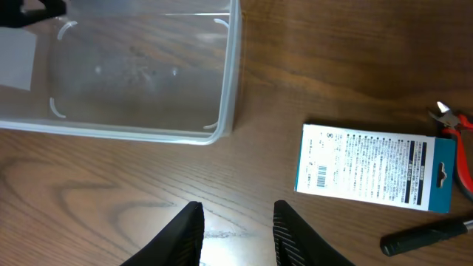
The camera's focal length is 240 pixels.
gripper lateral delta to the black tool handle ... 7.8in right.
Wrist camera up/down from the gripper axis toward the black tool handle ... Down.
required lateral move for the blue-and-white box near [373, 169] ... Right.
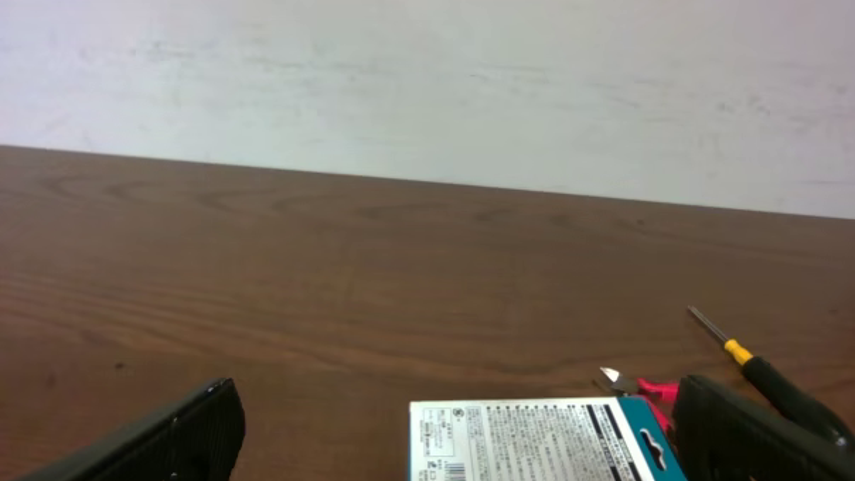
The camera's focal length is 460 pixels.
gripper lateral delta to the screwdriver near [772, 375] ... 9.1in right.
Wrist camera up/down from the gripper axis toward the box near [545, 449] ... Down.
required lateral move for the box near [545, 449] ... Right.
